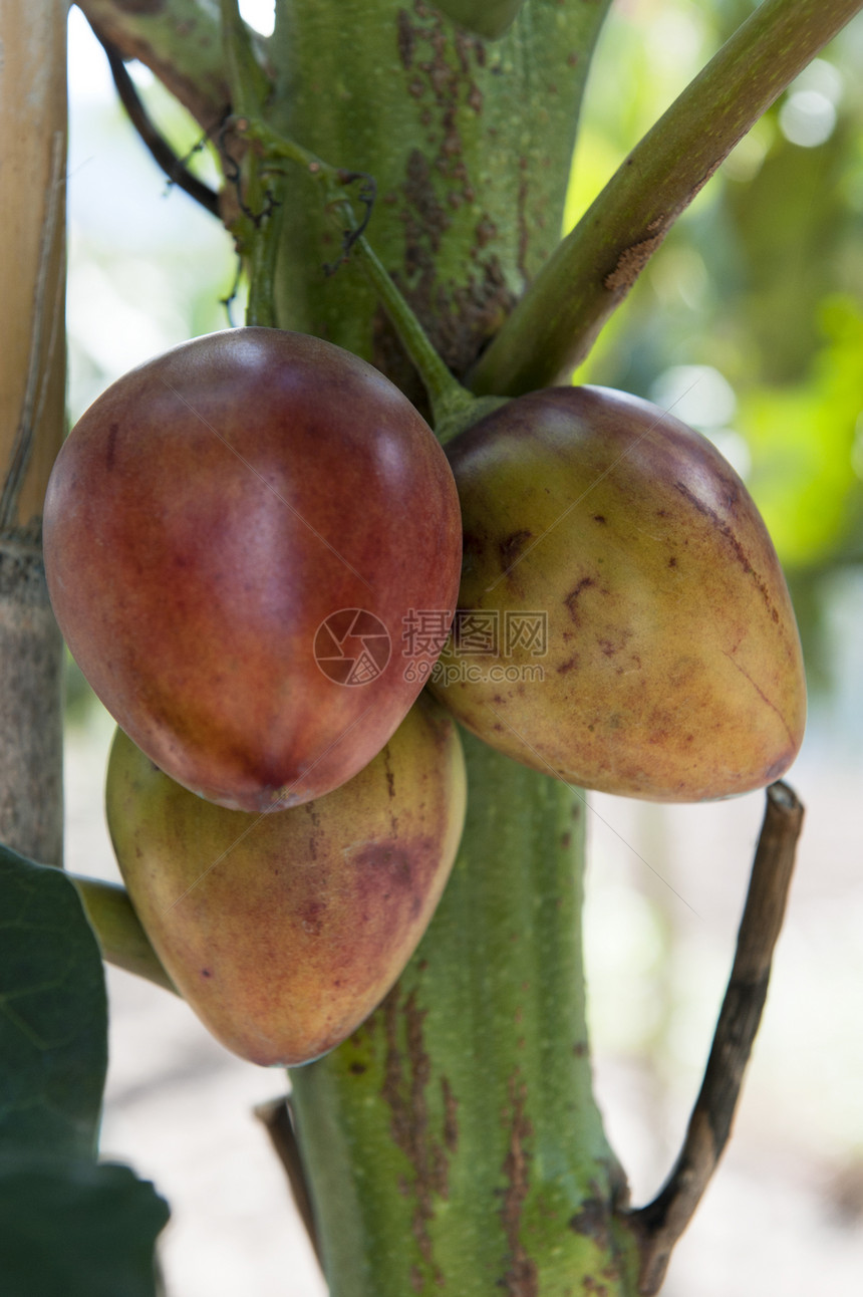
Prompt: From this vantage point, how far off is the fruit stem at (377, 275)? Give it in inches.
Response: 8.0 in

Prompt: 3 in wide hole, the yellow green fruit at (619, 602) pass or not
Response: Yes

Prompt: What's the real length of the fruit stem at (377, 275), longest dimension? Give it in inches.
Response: 1.9 in

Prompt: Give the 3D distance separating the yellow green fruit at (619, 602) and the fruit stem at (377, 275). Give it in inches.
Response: 2.1 in

